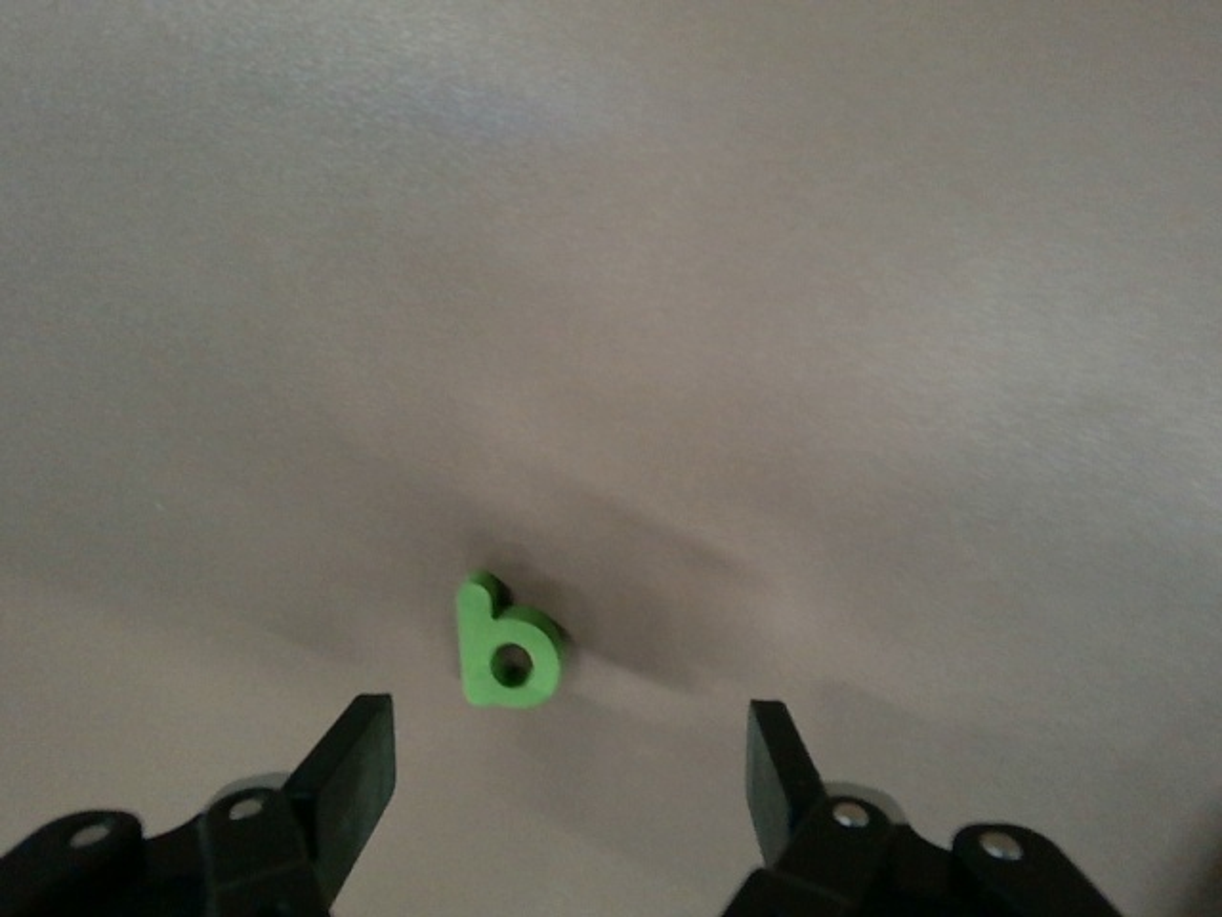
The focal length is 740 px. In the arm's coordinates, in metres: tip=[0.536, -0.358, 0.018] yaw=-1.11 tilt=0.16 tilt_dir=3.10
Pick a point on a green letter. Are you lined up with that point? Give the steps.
Green letter: pixel (505, 646)
Where the gripper would land: (582, 693)
Gap right in the picture ≈ -0.018 m
Gap up in the picture ≈ 0.015 m
Picture right, in the arm's axes = (cos(yaw), sin(yaw)) = (cos(-1.11), sin(-1.11)) = (0.445, -0.896)
Picture up, in the arm's axes = (-sin(yaw), cos(yaw)) = (0.896, 0.445)
Move = gap right × picture right + gap up × picture up = -0.018 × (0.445, -0.896) + 0.015 × (0.896, 0.445) = (0.005, 0.023) m
Target = tip + move = (0.536, -0.358) + (0.005, 0.023) = (0.541, -0.335) m
Distance to move = √(0.005² + 0.023²) = 0.024 m
Lined up (within 0.02 m)? 0.024 ≥ 0.02, so no
